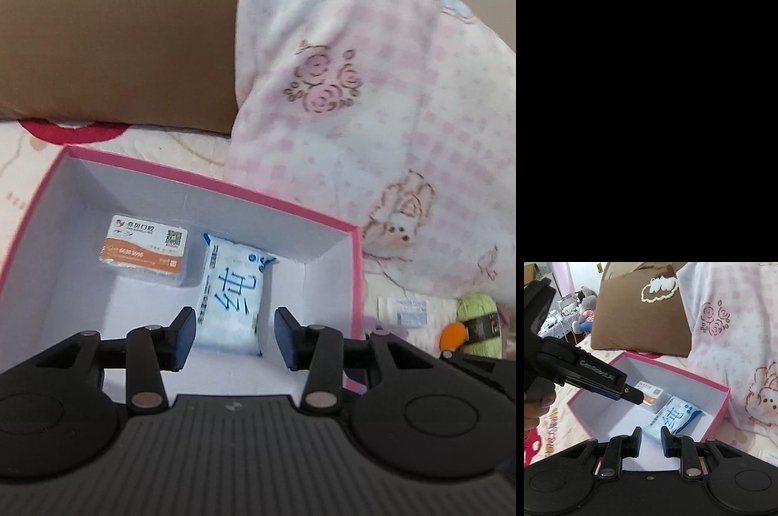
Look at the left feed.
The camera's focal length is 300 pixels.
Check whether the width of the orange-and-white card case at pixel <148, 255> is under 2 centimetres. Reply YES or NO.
NO.
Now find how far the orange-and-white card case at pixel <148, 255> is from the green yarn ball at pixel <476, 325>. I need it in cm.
Approx. 48.5 centimetres.
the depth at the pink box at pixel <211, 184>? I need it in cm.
Approx. 25.1 centimetres.
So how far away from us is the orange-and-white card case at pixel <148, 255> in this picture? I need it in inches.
Approx. 11.0 inches.
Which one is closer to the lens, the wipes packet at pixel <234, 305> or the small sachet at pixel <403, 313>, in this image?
The wipes packet.
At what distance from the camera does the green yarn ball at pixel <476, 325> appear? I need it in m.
Approx. 0.346 metres.
